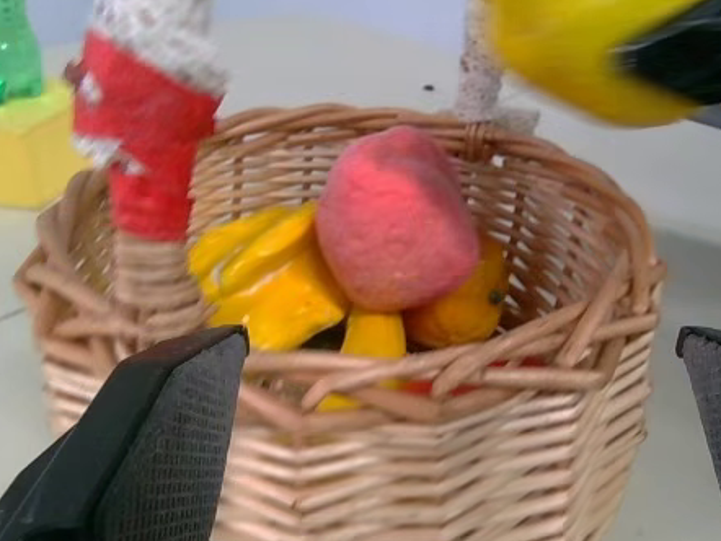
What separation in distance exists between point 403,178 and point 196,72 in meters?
0.116

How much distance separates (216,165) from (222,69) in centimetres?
16.6

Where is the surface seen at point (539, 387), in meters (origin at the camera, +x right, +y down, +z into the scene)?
(0.042, 0.027, 0.146)

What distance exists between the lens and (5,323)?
1.011 ft

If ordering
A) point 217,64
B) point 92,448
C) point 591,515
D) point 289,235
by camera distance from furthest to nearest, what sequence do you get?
point 289,235, point 591,515, point 217,64, point 92,448

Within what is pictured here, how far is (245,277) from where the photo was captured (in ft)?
0.826

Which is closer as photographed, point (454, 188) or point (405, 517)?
point (405, 517)

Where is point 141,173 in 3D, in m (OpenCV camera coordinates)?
(-0.042, -0.018, 0.126)

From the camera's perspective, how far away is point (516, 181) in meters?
0.272

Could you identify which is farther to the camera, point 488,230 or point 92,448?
point 488,230

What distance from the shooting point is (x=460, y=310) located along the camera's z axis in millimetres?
264

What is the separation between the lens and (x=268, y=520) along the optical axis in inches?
5.95

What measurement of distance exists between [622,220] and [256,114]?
0.164 metres

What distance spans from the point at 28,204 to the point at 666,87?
370 mm

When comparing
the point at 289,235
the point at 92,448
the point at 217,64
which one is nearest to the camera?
the point at 92,448

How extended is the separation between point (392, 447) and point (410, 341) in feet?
0.444

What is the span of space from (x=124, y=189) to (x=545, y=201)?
181 millimetres

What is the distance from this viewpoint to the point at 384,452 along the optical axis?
14.1cm

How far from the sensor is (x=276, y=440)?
139 mm

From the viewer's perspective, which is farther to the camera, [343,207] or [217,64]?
[343,207]

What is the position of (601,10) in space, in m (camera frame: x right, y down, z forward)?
(0.059, -0.064, 0.157)

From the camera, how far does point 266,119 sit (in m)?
0.292

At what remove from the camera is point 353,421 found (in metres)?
0.137
